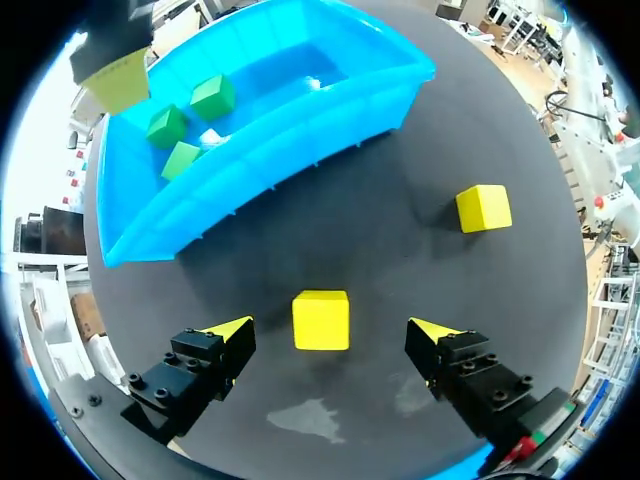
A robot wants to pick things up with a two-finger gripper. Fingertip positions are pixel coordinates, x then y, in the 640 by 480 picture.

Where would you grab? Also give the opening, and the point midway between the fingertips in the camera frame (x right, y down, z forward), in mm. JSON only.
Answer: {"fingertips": [[284, 312], [363, 313]], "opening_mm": 53, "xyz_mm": [-4, 46, 133]}

